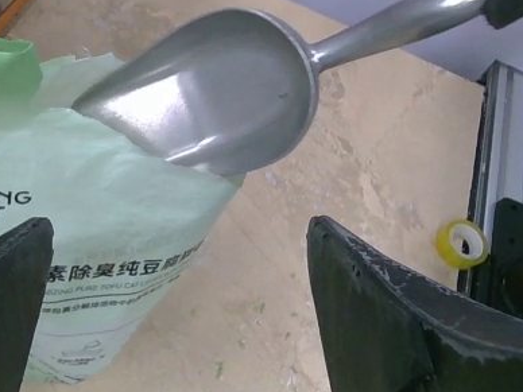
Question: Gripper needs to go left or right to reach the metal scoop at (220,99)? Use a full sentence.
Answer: To grasp the metal scoop at (220,99), the jaws have to slide right.

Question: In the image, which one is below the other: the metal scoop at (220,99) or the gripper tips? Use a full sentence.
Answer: In the image, the gripper tips are below the metal scoop at (220,99).

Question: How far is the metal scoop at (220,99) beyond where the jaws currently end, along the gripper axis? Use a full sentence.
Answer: Depth-wise, along the approach, the metal scoop at (220,99) lies in front of the fingers by 117mm.

